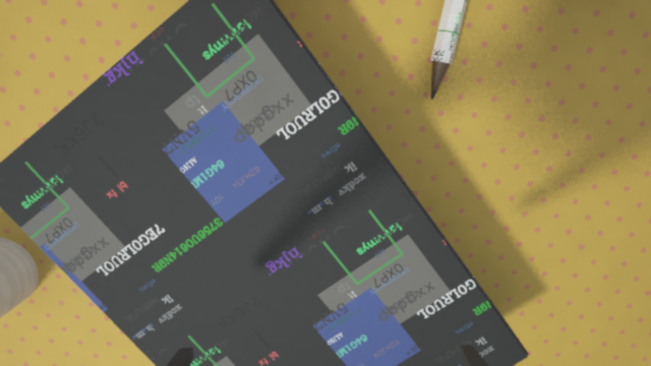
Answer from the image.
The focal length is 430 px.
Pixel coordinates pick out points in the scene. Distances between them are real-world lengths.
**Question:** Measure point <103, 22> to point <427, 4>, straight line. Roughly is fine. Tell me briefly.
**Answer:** Around 14 centimeters.

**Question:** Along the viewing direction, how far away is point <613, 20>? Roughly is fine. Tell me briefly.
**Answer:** Looks like 18 centimeters.

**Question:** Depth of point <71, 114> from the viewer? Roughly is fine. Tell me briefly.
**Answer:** 16 centimeters, roughly.

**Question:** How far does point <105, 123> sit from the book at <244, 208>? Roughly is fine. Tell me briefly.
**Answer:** I'd say 6 centimeters.

